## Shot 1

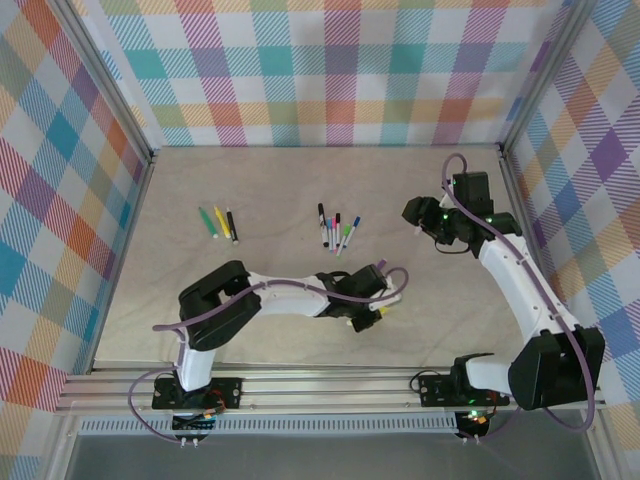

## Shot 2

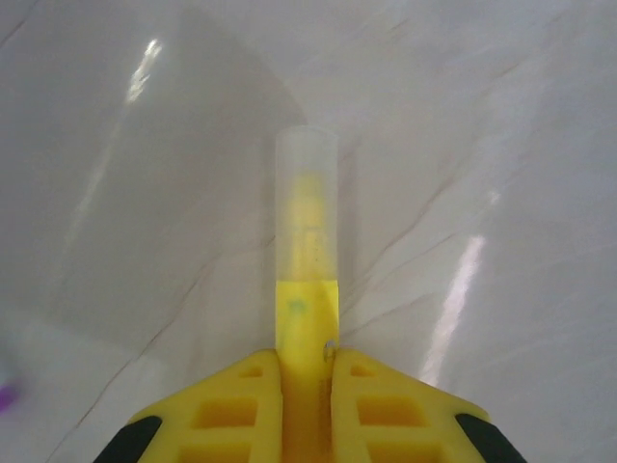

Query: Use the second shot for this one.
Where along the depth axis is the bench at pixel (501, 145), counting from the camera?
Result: ~9.7 cm
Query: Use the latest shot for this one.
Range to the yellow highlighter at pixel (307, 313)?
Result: ~8.3 cm
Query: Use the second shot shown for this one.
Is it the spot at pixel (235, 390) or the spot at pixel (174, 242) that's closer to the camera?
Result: the spot at pixel (235, 390)
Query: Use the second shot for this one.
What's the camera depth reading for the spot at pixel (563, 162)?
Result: ~9.7 cm
